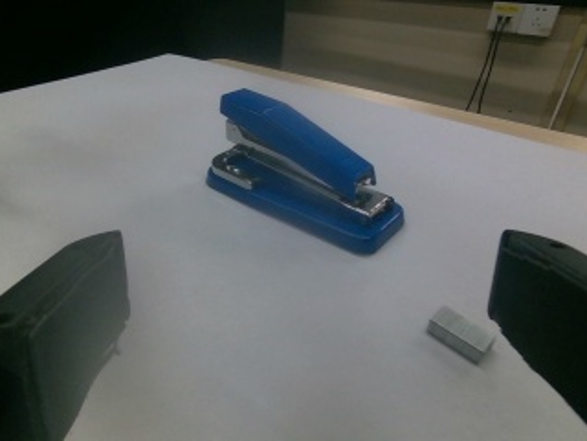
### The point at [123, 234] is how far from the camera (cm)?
About 23.1 centimetres

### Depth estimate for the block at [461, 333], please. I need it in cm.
About 17.1 centimetres

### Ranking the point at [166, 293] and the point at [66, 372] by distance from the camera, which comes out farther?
The point at [166, 293]

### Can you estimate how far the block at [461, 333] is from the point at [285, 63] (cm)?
About 166.5 centimetres

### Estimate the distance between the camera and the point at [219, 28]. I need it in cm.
About 108.3 centimetres

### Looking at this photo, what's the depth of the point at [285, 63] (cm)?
About 167.4 centimetres

